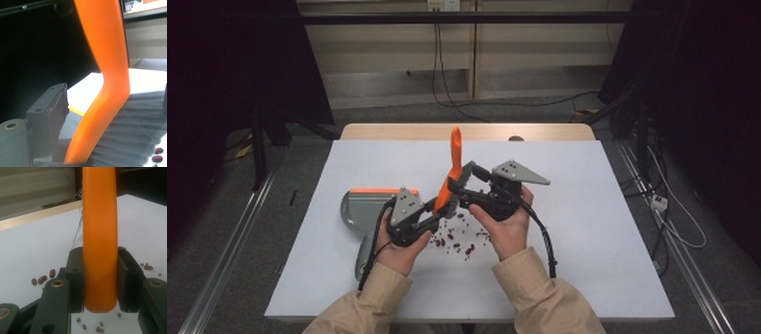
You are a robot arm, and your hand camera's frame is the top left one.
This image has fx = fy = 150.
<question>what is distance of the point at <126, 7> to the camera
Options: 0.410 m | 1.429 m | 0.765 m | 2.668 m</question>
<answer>1.429 m</answer>
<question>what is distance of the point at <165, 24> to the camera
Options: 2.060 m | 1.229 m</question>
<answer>1.229 m</answer>
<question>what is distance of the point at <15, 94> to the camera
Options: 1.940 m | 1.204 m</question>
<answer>1.204 m</answer>
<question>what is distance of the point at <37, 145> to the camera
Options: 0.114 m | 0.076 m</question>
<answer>0.076 m</answer>
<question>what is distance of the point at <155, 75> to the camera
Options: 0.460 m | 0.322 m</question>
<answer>0.460 m</answer>
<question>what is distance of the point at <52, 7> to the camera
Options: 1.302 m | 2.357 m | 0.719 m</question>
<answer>1.302 m</answer>
